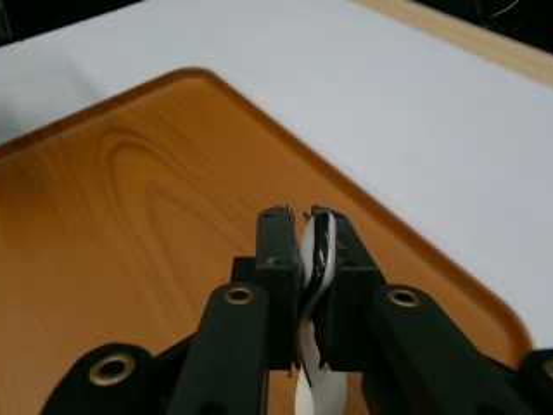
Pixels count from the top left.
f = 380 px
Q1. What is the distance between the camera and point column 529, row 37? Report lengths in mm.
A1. It's roughly 1517 millimeters from the lens.

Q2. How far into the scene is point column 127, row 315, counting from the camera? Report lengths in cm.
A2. Roughly 23.2 centimeters.

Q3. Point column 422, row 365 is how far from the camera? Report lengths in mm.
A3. The depth is 53 millimeters.

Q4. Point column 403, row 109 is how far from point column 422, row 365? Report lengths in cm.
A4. Straight line: 33.5 centimeters.

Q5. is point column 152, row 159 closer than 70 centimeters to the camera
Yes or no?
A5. Yes.

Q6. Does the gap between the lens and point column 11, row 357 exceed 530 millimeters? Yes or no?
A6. No.

